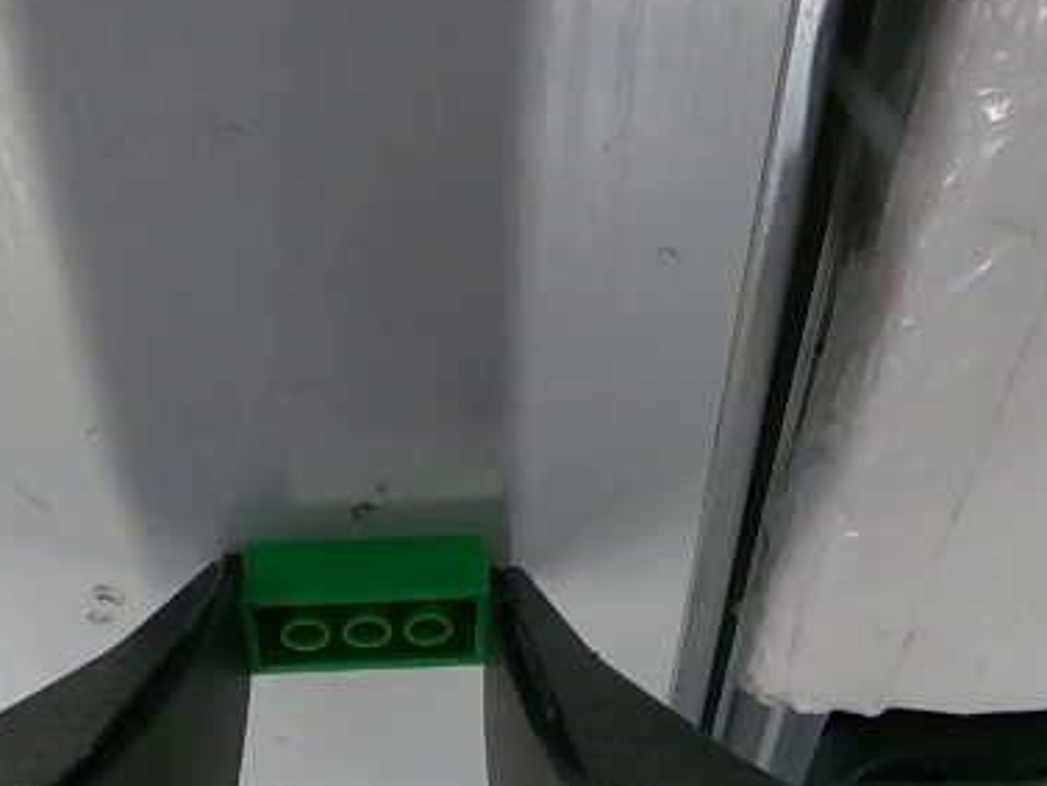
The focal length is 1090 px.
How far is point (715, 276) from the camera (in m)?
0.120
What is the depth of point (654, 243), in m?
0.117
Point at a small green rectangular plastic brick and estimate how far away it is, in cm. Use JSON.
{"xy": [323, 601], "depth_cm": 13.9}
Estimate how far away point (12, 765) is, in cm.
7.9
